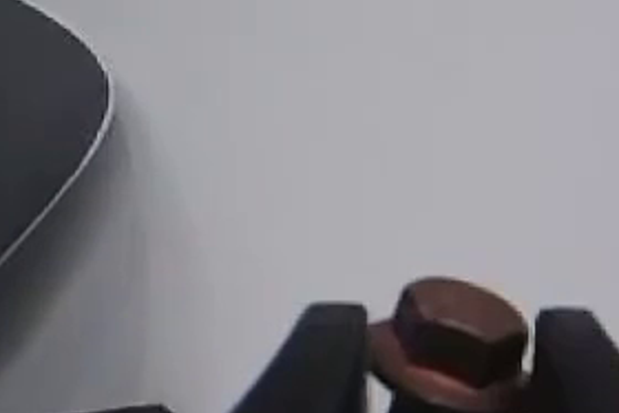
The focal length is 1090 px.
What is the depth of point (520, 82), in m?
0.84
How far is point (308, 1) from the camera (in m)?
0.93
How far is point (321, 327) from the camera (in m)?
0.11
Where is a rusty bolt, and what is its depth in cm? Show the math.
Location: (449, 345)
Opposite edges: (433, 403), (476, 286)
Span in the image = √((476 - 433)² + (403 - 286)²) = 125 px
Actual span ≈ 1.4 cm
Distance from the camera = focal length · actual span / span in the image = 1090 · 1.4 / 125 = 12.2 cm
